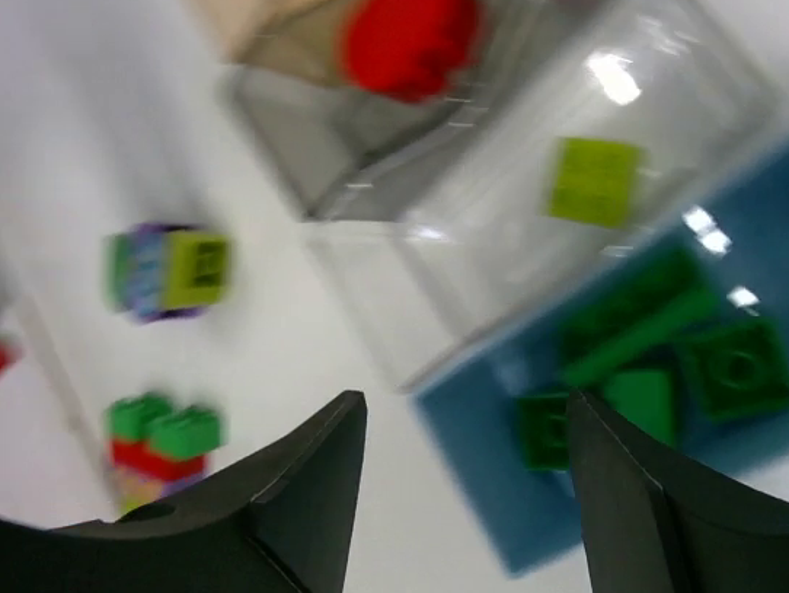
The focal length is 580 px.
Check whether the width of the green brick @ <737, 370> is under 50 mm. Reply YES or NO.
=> YES
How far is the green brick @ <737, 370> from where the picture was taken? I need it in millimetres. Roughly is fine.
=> 202 mm
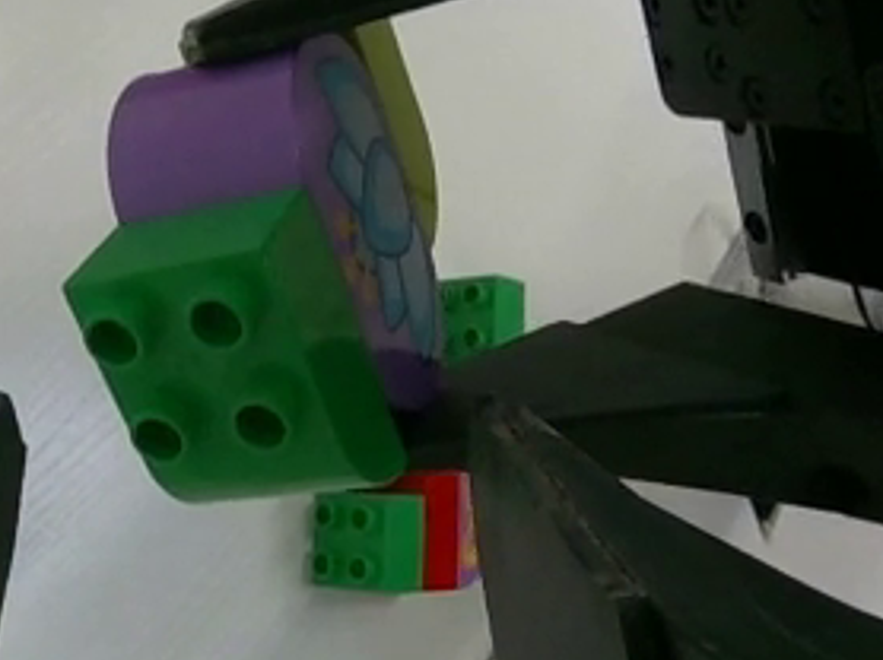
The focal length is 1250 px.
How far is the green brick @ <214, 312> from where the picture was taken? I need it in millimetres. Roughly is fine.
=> 166 mm
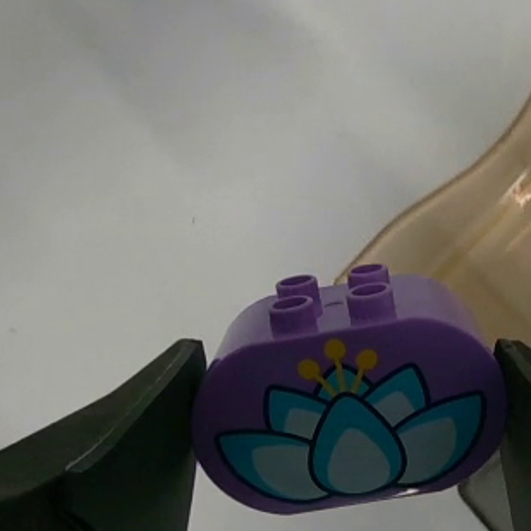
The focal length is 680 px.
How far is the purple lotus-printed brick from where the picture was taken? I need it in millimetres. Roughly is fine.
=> 128 mm
